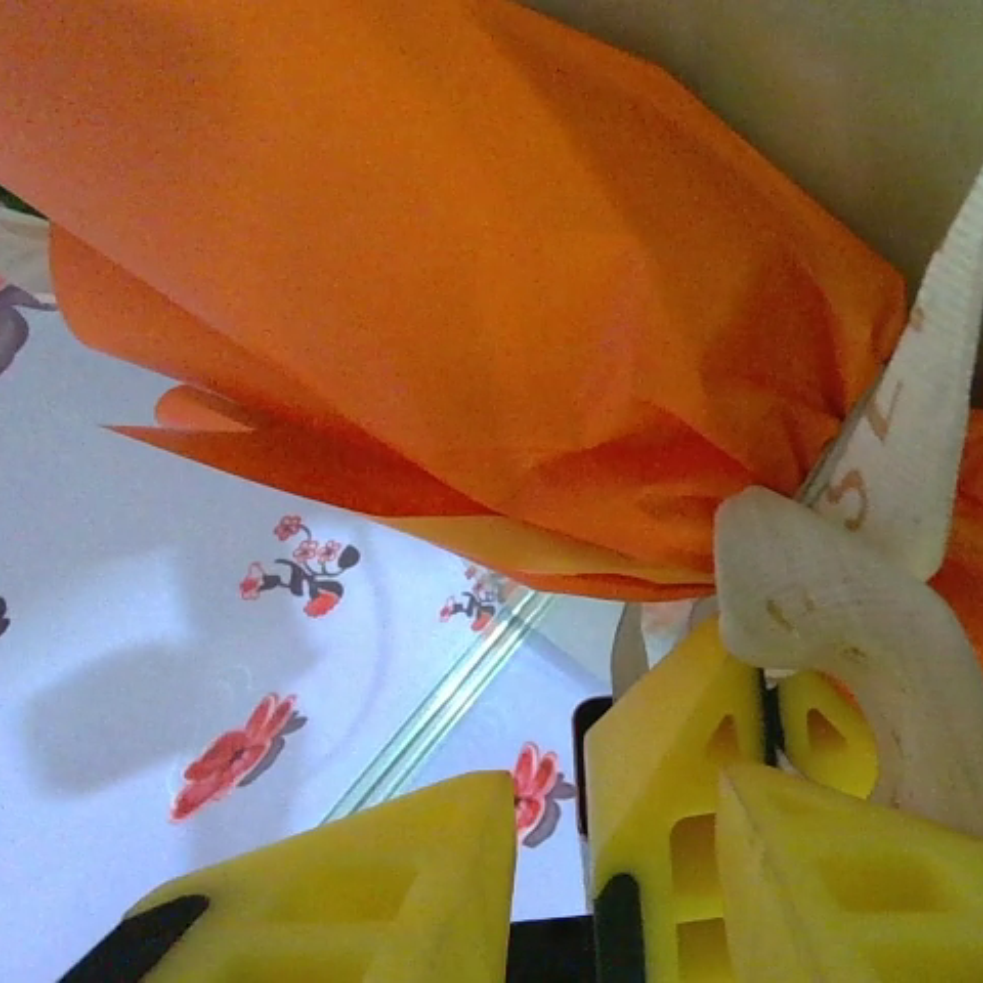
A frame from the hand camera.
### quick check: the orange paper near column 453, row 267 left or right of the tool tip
Left

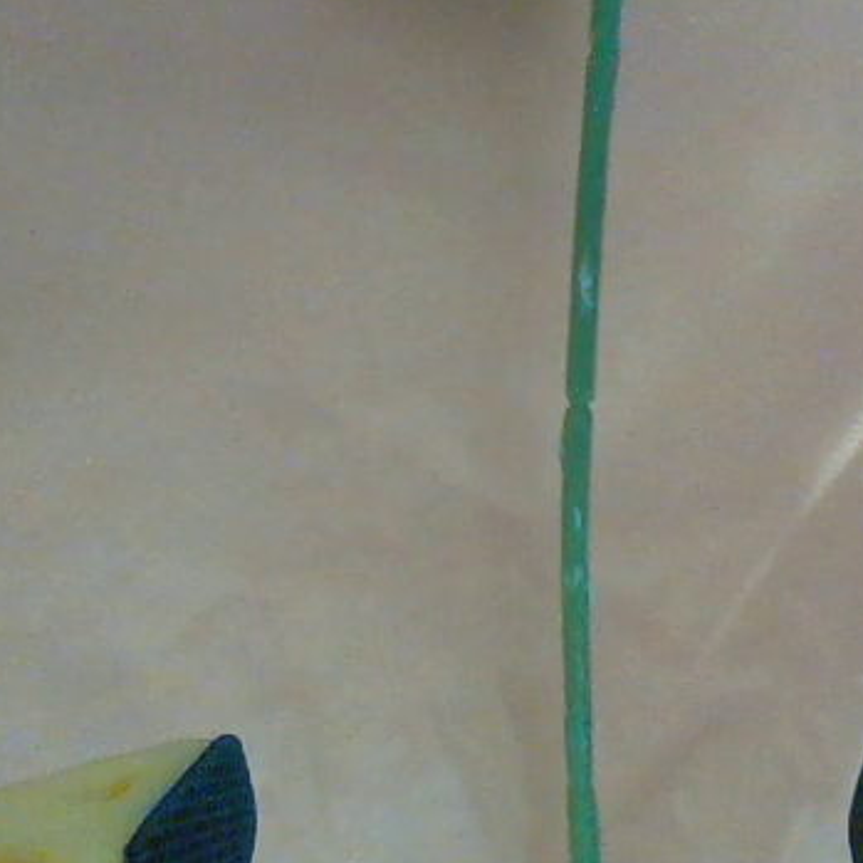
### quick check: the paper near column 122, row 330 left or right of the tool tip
Left

